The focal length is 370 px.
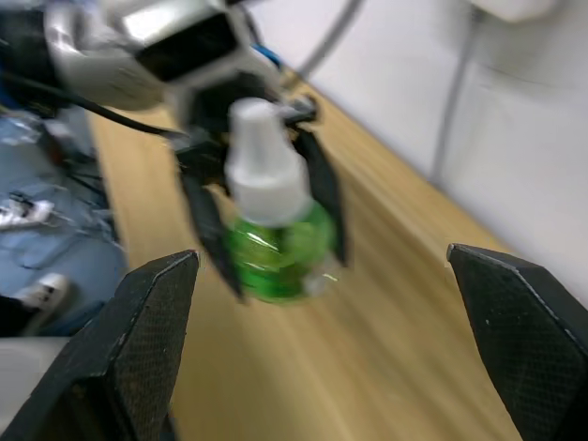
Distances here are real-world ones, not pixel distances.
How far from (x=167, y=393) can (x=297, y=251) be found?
0.079m

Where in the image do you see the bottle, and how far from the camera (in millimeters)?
[277, 243], 146 millimeters

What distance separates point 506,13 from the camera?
231 millimetres

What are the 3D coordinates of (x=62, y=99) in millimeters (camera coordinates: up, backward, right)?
(78, -236, -151)

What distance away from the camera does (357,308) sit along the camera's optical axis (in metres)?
0.286

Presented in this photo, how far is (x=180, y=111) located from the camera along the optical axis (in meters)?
0.183

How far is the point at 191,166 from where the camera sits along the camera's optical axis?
179mm

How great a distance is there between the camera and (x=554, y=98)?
0.797 feet

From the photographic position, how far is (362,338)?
27.2 cm

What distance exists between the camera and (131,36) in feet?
0.451

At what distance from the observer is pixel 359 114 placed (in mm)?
465

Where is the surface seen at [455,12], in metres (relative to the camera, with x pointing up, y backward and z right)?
(0.159, -0.277, 0.123)

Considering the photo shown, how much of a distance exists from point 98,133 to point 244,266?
0.399 metres

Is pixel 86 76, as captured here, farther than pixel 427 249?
No

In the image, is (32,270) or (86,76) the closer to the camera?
(86,76)

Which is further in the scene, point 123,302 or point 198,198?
point 198,198

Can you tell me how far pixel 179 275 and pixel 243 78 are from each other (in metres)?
0.134

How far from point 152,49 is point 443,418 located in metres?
0.264
